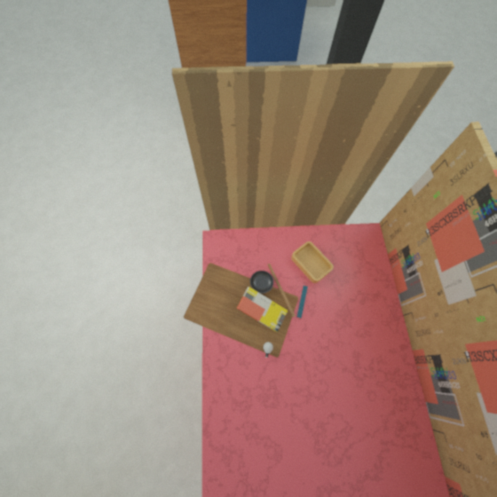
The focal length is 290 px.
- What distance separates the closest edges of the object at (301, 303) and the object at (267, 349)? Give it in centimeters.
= 13.0
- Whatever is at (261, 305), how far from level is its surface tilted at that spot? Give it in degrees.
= 19
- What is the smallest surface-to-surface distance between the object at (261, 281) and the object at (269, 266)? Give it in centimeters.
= 1.4
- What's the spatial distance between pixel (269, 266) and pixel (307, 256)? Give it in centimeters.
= 15.1
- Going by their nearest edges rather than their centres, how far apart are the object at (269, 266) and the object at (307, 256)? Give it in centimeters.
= 8.4
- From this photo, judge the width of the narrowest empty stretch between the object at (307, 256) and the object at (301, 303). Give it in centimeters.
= 2.4
